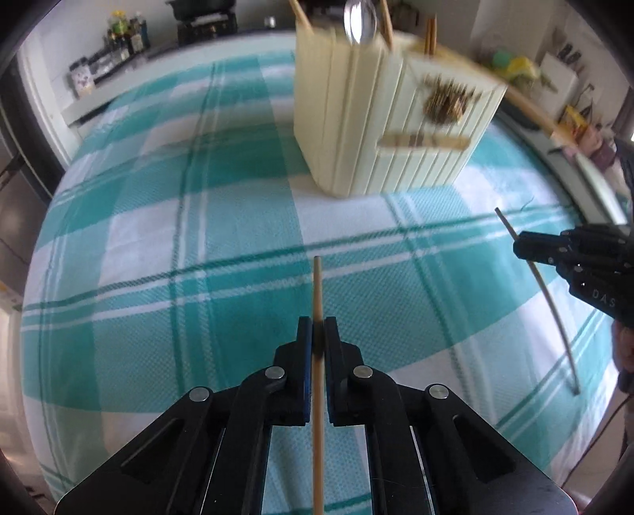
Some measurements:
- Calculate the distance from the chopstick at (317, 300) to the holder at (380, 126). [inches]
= 4.5
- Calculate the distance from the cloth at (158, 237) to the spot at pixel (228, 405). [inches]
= 6.0
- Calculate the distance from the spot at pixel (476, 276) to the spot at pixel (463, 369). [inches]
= 3.1
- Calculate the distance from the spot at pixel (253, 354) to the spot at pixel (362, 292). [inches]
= 3.1
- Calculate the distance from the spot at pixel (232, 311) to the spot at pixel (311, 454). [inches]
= 3.9
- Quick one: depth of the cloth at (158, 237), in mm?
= 166
